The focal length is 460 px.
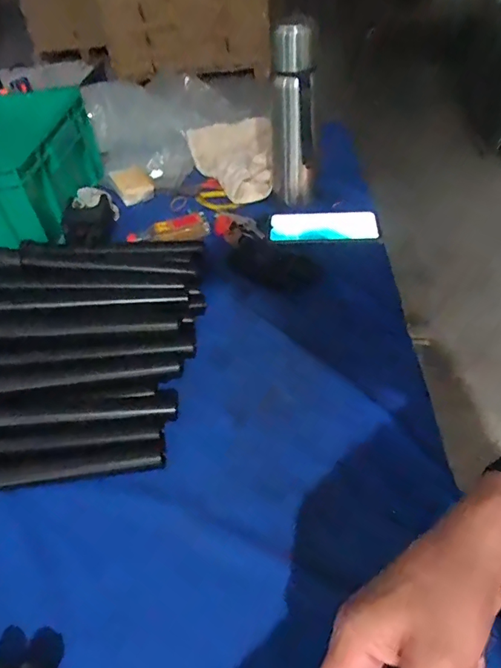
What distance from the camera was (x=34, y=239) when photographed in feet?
2.188

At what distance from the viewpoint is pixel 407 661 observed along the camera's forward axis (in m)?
0.231

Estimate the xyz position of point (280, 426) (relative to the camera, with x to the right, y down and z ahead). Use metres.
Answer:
(0.029, 0.089, 0.441)

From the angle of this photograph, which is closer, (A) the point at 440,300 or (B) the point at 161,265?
(B) the point at 161,265

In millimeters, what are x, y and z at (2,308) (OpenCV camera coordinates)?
(-279, -29, 513)

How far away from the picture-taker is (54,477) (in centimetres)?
42.3

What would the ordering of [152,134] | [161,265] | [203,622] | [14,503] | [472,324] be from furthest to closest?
[472,324]
[152,134]
[161,265]
[14,503]
[203,622]

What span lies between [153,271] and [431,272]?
1.376 m

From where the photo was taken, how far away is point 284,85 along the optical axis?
2.063 feet

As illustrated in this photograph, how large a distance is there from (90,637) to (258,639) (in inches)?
4.96

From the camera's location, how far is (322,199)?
0.743m

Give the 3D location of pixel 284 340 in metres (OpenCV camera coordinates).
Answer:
(0.039, 0.008, 0.525)

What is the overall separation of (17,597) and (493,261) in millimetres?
1642

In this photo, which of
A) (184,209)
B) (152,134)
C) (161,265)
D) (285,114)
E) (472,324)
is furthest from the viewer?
(472,324)

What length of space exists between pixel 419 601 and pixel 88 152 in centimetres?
84.1

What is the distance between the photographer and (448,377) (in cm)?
135.5

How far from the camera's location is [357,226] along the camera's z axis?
68.2 centimetres

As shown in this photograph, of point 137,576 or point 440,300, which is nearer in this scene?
point 137,576

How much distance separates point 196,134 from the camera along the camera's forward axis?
2.797 feet

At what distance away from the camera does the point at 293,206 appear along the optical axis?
2.470 feet

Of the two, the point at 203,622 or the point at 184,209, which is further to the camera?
the point at 184,209

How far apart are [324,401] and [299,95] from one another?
1.424 feet

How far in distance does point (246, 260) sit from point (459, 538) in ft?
1.434
